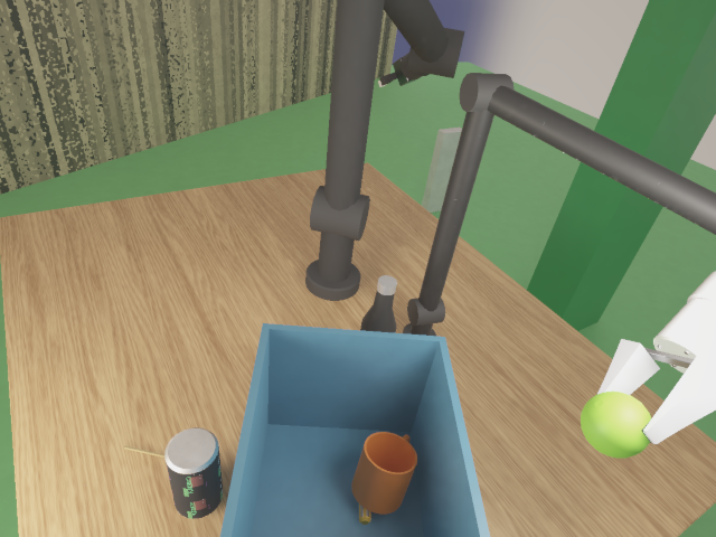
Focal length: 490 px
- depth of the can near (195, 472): 60 cm
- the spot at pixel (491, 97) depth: 67 cm
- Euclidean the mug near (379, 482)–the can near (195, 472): 24 cm
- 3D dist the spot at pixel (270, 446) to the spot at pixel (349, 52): 63 cm
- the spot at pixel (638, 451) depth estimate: 48 cm
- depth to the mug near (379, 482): 66 cm
